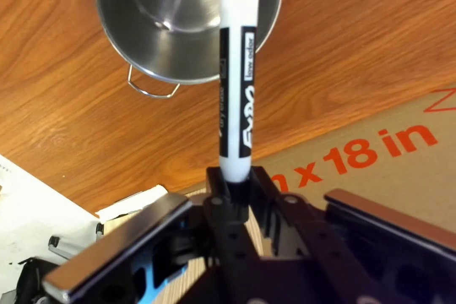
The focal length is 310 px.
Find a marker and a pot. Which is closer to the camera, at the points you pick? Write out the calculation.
Marker: at (231, 161), depth: about 15.6 cm
Pot: at (162, 32), depth: about 22.1 cm
Compare the depths: 15.6 < 22.1
Answer: marker
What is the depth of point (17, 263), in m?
2.100
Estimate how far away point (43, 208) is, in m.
1.606
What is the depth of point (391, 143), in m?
0.264
